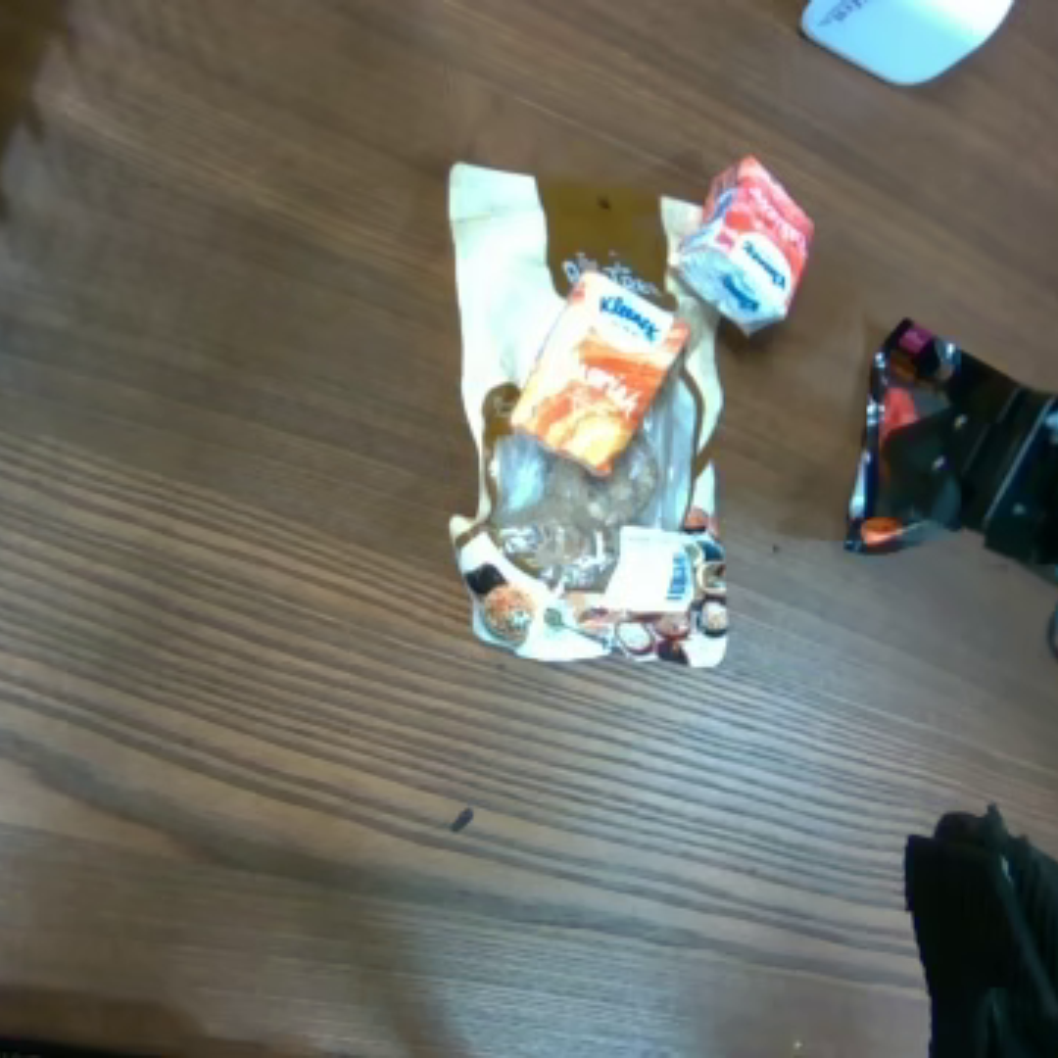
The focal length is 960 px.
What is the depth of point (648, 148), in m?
0.47
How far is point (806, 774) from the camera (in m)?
0.51
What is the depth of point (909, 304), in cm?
52.8
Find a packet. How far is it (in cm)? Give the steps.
Pixel: (592, 553)
Endpoints: (589, 186), (589, 656)
Size in pixels = 656 − 186 = 470 px
Real size ≈ 22.4 cm
Distance = focal length × real size ÷ size in pixels = 960 × 22.4 ÷ 470 = 45.8 cm
